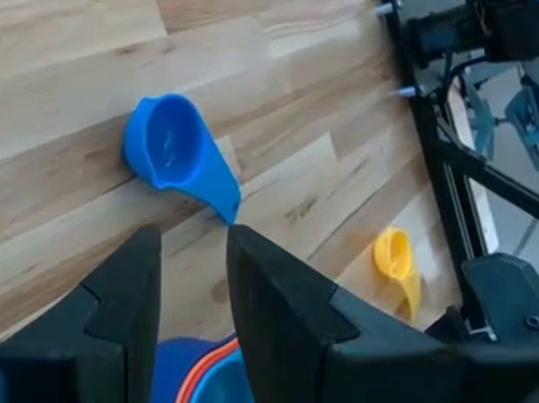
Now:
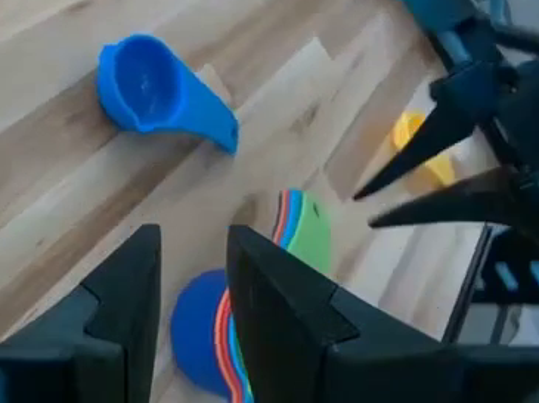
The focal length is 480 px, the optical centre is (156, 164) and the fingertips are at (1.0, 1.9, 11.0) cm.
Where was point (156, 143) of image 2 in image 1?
[162, 198]
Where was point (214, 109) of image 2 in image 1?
[224, 180]
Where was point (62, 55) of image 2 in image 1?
[100, 92]
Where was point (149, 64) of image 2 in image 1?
[177, 124]
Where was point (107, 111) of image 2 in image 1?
[126, 157]
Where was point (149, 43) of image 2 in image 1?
[184, 105]
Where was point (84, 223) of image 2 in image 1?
[77, 259]
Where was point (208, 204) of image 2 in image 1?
[196, 269]
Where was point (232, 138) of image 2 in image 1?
[232, 211]
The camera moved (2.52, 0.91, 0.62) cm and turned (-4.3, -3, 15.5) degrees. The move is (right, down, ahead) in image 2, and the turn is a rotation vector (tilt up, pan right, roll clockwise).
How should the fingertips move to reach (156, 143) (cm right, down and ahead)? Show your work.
Same point in image 1: (162, 198)
Lens distortion: small
Without the rotation = (162, 198) rotated by (4.3, 3, -15.5) degrees = (191, 156)
Disparity in x = 191 - 156 = 35 px
Pixels from centre = 191 - 156 = 35 px
Depth = (focal length * move right - pixels from centre * move ahead) / disparity = (480 * 2.52 - 35 * 0.62) / 35 = (1209.6 - 21.7) / 35 = 1187.9 / 35 = 33.9 cm
Right of the camera = (x - centre x) * depth / focal length = (156 - 156) * 33.9 / 480 = 0.0 cm
Down from the camera = (y - centre y) * depth / focal length = (143 - 164) * 33.9 / 480 = -1.5 cm
Offset = (right, down, depth) - fingertips = (0.0, -1.5, 33.9) - (1.0, 1.9, 11.0) = (-1.0, -3.4, 22.9) cm
Would the fingertips close on that exact spot? no
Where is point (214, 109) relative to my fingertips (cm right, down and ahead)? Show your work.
Same point in image 1: (224, 180)
Lens distortion: small
Without the rotation = (224, 180) rotated by (4.3, 3, -15.5) degrees = (247, 122)
Disparity in x = 247 - 214 = 33 px
Pixels from centre = 247 - 156 = 91 px
Depth = (focal length * move right - pixels from centre * move ahead) / disparity = (480 * 2.52 - 91 * 0.62) / 33 = (1209.6 - 56.42) / 33 = 1153.18 / 33 = 34.9 cm
Right of the camera = (x - centre x) * depth / focal length = (214 - 156) * 34.9 / 480 = 4.2 cm
Down from the camera = (y - centre y) * depth / focal length = (109 - 164) * 34.9 / 480 = -4.0 cm
Offset = (right, down, depth) - fingertips = (4.2, -4.0, 34.9) - (1.0, 1.9, 11.0) = (3.2, -5.9, 23.9) cm
Would the fingertips close on that exact spot? no
